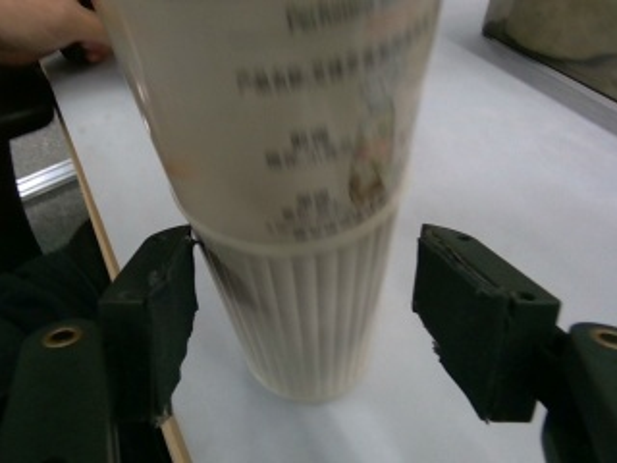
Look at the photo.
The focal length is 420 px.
Report the point-to-point distance between the point at [479, 269] and the point at [482, 132]. Report lengths in centimetres. -> 20.8 centimeters
Is the point at [482, 132] further away from the camera than the point at [359, 400]? -> yes
What's the z-distance of the point at [41, 170] from the camera in centimetres? -> 118.7 centimeters
For this image, is the camera closer to the point at [62, 195] or not, when compared with the point at [479, 269]? -> no
When you look at this photo, can you tell me which of the two, the point at [64, 27] or the point at [105, 230], is positioned farther away from the camera that took it? -> the point at [64, 27]
Measure how far the point at [41, 170] and the point at [64, 27] are from each other. Report lengths in centimetres. -> 111.3 centimeters
The point at [359, 400] is how far from the point at [105, 230] in centimetres? -> 16.8 centimeters
